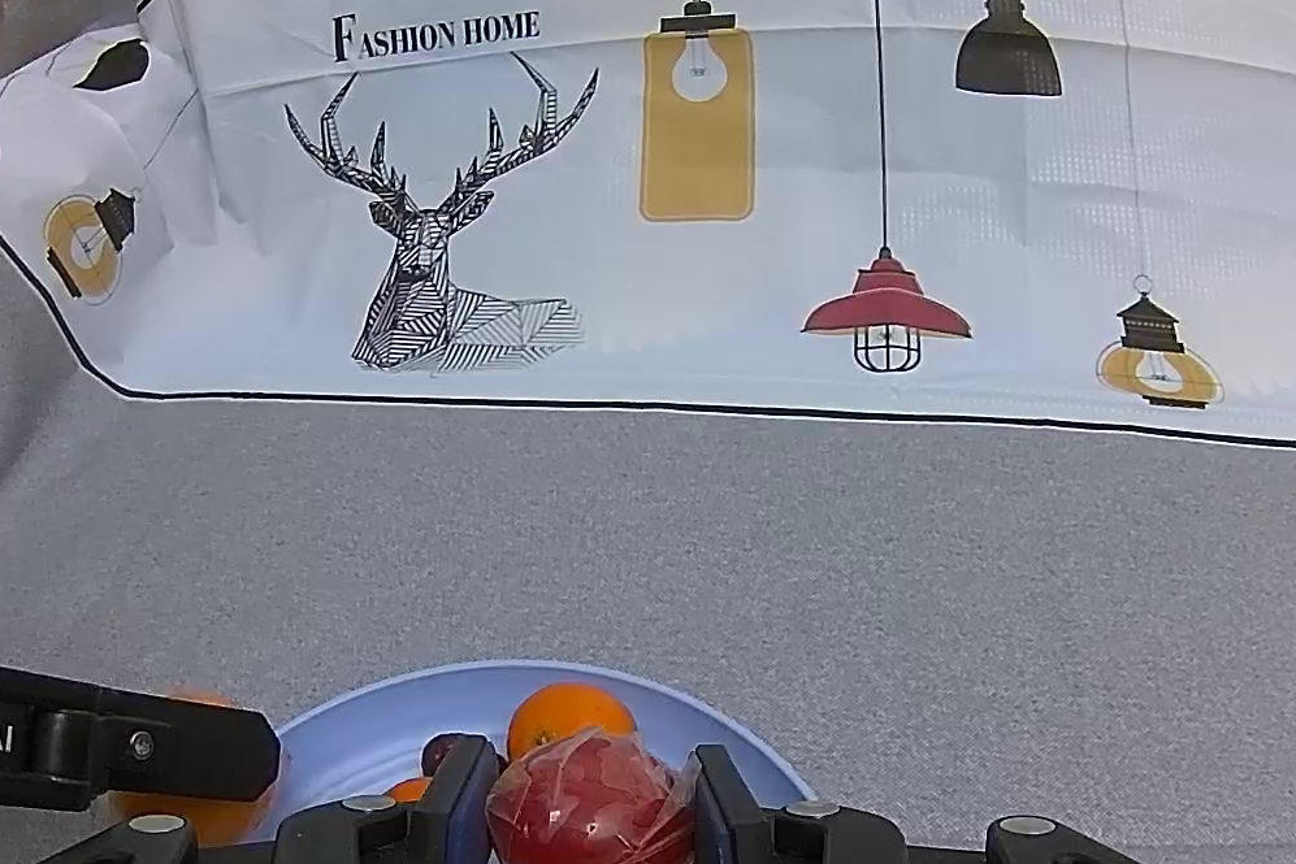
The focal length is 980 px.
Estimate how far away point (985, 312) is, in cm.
44.3
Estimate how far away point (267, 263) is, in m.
0.568
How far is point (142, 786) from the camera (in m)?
0.157
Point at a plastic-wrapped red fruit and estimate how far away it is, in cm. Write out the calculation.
Location: (590, 824)
Edge pixels: (502, 862), (685, 795)
Apparent span = √((685 − 502)² + (862 − 795)²) = 195 px
Real span ≈ 2.7 cm
Depth = focal length × real span / apparent span = 980 × 2.7 / 195 = 13.6 cm
